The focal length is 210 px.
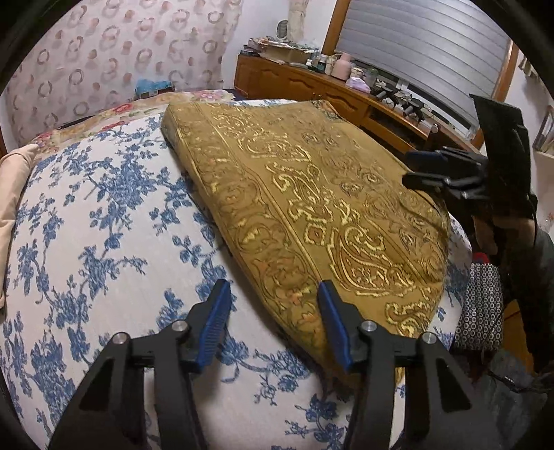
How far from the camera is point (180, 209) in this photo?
165 millimetres

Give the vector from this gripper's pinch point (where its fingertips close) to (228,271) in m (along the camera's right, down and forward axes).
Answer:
(-0.031, -0.007, 0.010)

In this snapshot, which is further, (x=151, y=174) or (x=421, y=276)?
(x=151, y=174)

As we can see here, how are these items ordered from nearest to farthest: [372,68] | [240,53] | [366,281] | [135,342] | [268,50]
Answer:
[135,342], [366,281], [372,68], [268,50], [240,53]

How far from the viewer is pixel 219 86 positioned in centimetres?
174.5

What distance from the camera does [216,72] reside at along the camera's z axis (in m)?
1.612

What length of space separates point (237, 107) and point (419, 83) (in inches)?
63.25

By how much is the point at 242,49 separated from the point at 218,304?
240.2 cm

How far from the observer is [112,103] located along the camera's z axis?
1204 millimetres

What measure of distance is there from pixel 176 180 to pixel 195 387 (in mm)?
173

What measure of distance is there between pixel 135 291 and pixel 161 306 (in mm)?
22

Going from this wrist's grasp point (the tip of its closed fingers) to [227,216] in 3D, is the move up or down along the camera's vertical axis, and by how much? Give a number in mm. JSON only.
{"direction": "up", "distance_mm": 45}

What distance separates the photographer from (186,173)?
7.63 inches

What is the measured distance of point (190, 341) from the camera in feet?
0.224

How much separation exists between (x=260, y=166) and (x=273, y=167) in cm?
1.1

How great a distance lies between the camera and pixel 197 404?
0.082 m

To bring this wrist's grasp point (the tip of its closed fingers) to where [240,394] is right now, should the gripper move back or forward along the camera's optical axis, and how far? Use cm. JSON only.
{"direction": "back", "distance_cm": 3.8}

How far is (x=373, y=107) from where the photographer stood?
40.28 inches

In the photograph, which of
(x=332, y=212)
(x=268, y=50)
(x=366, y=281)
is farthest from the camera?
(x=268, y=50)

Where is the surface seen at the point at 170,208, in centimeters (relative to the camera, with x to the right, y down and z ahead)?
(-8.8, -1.8, 16.4)

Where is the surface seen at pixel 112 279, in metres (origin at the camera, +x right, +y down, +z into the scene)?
(-0.112, 0.034, 0.114)

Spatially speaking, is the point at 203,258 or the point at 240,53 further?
the point at 240,53

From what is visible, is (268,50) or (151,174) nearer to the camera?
(151,174)

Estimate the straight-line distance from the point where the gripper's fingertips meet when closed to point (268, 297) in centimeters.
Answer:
1.2

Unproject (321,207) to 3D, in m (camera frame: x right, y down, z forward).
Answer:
(0.037, -0.018, 0.164)

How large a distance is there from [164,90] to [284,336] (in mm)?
1932

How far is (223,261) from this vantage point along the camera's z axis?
14.5 centimetres
